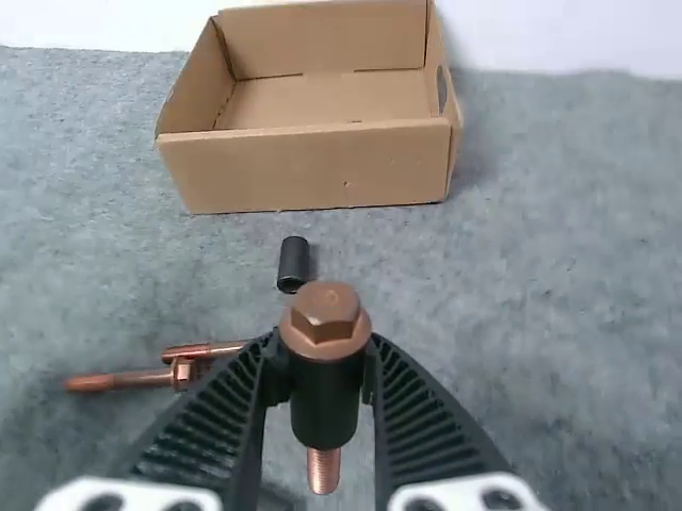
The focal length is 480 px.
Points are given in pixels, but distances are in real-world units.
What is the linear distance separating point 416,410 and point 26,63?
2.065 ft

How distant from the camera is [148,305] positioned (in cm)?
30.2

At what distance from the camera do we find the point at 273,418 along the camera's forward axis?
25.0 cm

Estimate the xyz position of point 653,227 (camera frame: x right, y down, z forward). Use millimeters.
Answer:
(194, -18, 309)

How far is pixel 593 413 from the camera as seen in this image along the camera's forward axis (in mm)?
238

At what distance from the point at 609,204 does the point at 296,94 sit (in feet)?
0.904

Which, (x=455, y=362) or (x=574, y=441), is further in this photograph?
(x=455, y=362)

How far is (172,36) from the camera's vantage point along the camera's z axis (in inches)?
20.24

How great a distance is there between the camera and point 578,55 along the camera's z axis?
43.0 centimetres

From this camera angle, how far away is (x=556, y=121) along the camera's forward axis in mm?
390

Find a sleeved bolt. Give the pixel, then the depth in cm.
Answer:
[323,410], 12.3 cm

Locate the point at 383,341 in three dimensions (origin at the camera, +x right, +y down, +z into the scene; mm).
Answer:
(8, 22, 122)

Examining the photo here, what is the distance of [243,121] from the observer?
1.368 ft

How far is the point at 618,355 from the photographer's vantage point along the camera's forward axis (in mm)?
256

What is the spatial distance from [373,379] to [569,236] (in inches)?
9.45

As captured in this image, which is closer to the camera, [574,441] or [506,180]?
[574,441]

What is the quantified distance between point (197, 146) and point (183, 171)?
0.092 ft

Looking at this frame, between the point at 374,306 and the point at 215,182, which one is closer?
the point at 374,306
